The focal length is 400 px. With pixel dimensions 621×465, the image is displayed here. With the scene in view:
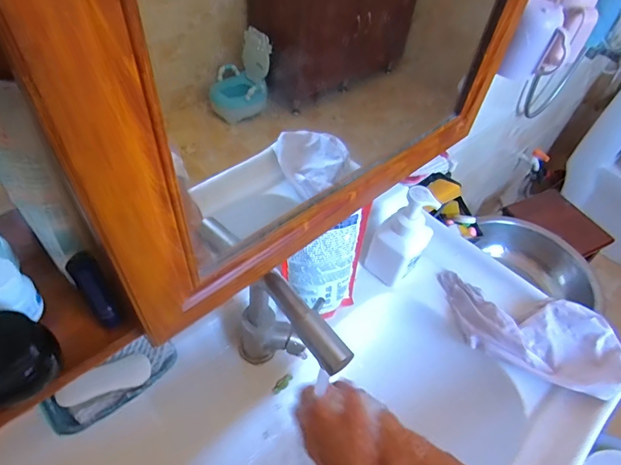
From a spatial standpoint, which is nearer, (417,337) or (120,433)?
(120,433)

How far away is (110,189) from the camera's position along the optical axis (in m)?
0.199

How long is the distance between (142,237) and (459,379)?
1.855 feet

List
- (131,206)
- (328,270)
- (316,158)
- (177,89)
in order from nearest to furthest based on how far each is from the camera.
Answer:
(131,206)
(328,270)
(316,158)
(177,89)

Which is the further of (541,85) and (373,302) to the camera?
(541,85)

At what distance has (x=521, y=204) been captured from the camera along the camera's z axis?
1.642 meters

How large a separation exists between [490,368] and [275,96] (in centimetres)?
211.6

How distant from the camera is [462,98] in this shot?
477mm

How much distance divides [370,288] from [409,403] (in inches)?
7.65

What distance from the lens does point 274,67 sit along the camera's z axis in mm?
2301

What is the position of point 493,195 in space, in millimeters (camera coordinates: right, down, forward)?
(746, -151, 1635)

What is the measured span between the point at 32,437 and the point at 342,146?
2.292 ft

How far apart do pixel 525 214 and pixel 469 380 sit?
4.016 ft

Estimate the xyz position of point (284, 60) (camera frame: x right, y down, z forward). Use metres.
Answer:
(-0.152, -0.986, 2.306)

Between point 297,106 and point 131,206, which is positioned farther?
point 297,106

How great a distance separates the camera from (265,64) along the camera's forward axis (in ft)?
7.440

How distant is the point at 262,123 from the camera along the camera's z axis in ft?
8.028

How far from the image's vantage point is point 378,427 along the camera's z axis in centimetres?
43.0

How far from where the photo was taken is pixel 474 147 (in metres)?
1.272

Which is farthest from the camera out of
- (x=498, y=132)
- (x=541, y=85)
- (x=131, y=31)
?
(x=498, y=132)

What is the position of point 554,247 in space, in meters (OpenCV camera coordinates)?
(0.722, 0.045, 1.188)

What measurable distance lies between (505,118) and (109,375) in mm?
1150

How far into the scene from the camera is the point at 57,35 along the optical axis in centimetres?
14.5
